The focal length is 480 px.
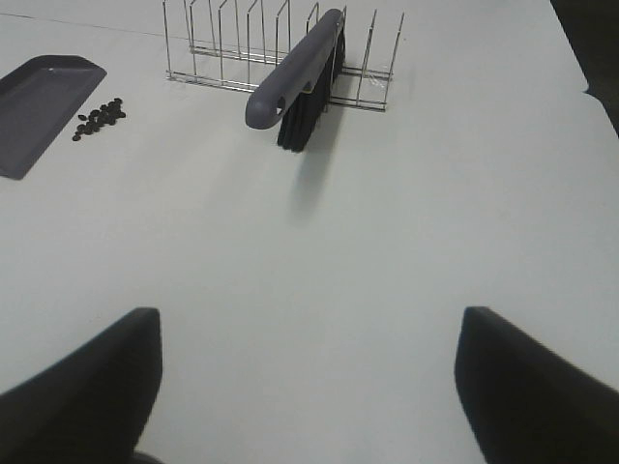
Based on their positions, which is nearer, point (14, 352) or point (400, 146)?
point (14, 352)

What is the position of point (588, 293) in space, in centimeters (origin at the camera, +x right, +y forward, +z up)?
(25.6, 44.8, -7.2)

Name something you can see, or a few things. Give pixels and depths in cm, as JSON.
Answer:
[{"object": "brush", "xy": [295, 73], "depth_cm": 44.9}]

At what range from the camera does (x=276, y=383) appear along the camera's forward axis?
1.228 feet

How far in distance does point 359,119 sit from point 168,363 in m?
0.380

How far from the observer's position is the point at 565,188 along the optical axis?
545 millimetres

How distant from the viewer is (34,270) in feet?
1.417

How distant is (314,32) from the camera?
551 mm

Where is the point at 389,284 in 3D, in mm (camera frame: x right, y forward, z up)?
(73, 442, -63)

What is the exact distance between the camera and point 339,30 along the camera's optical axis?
0.618 metres

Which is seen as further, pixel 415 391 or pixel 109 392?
pixel 415 391

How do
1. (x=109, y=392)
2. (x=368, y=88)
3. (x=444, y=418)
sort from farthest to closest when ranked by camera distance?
(x=368, y=88) → (x=444, y=418) → (x=109, y=392)

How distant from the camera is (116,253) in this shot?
1.476 feet

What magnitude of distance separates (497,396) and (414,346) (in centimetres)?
31.4

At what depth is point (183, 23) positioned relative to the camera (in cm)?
76.1

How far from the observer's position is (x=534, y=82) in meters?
0.698

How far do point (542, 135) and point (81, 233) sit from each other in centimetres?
54.2

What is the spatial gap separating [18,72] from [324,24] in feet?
1.302
